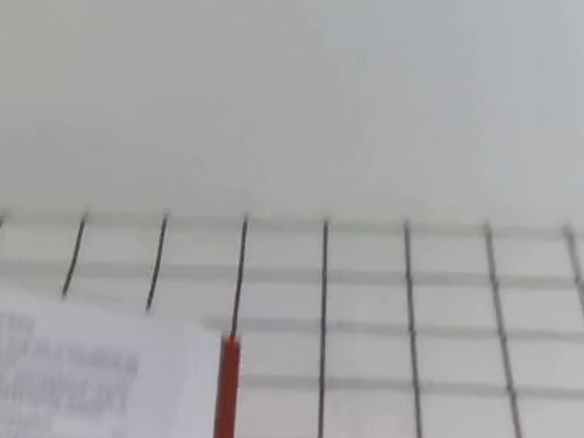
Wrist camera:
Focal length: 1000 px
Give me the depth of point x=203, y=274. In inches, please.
22.7 inches or so.

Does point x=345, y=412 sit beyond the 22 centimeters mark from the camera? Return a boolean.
True

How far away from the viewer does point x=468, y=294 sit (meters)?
Its depth is about 0.562 meters.

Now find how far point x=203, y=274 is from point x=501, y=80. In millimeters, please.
Somewhere around 199 millimeters.

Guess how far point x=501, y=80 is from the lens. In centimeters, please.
That's 52.3 centimeters.

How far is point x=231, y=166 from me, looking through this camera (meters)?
It's roughly 0.581 meters from the lens.

